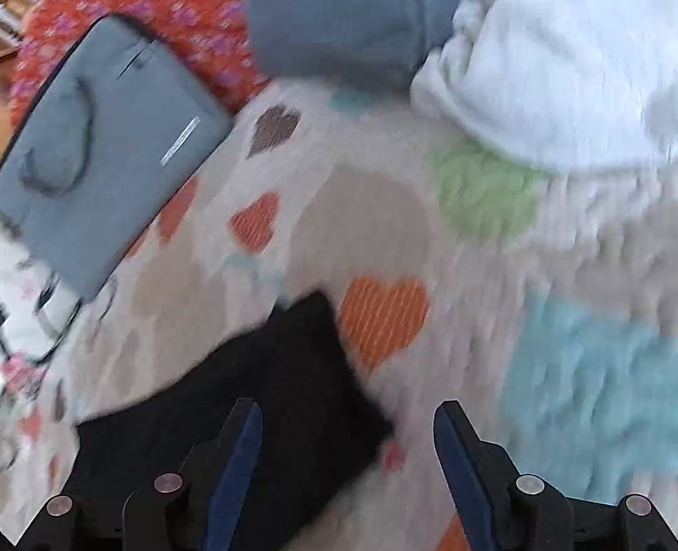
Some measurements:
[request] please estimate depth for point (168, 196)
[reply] 473 mm
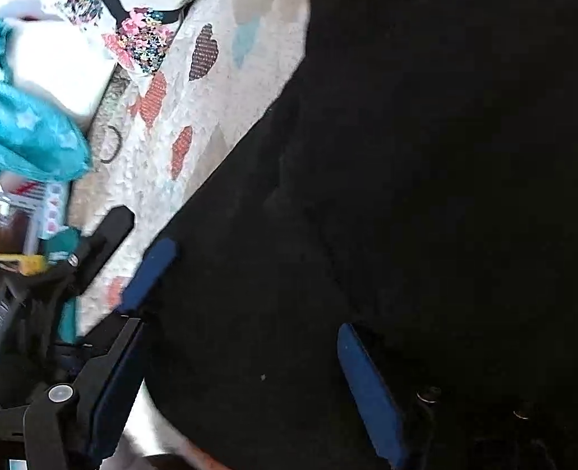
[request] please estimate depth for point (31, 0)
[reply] 503 mm
